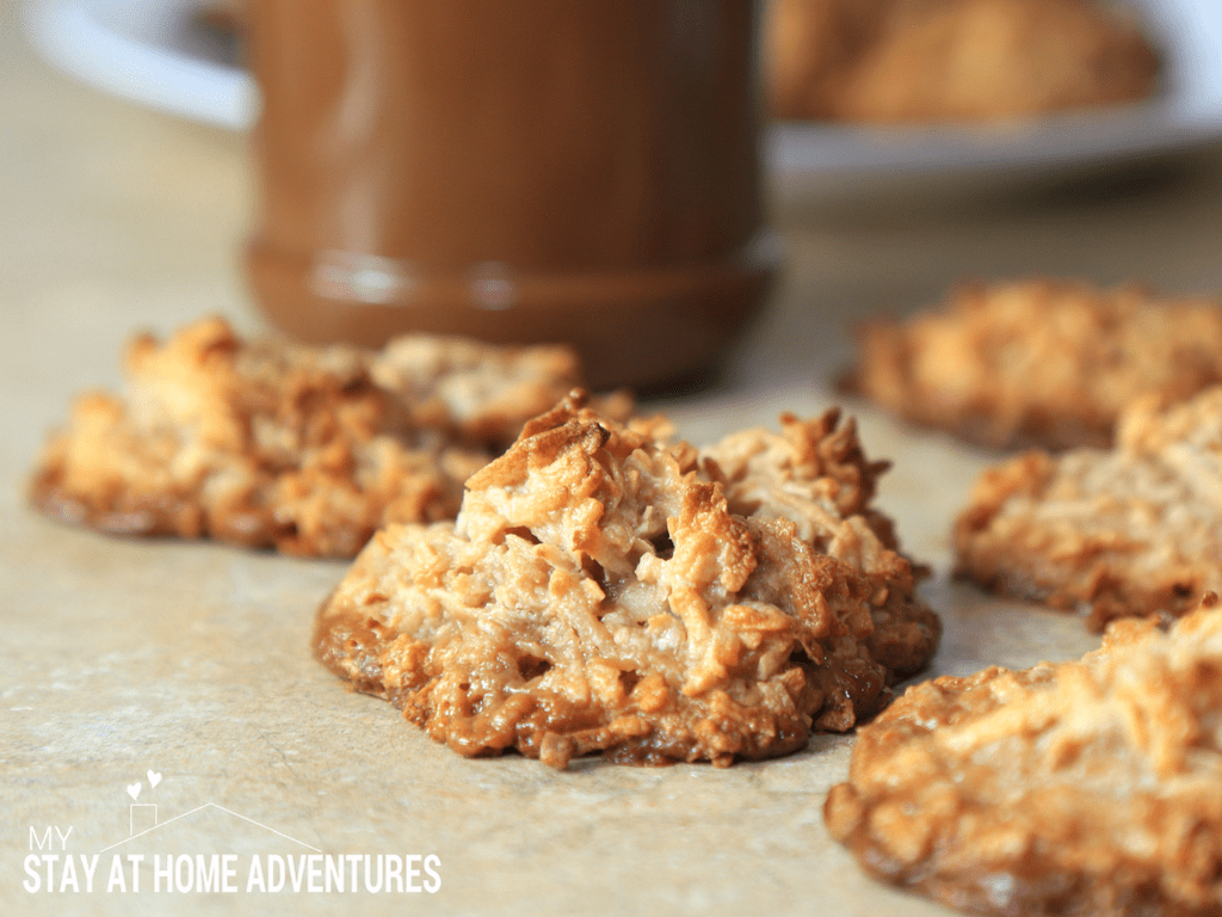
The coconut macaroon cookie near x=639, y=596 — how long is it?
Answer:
2.0 inches.
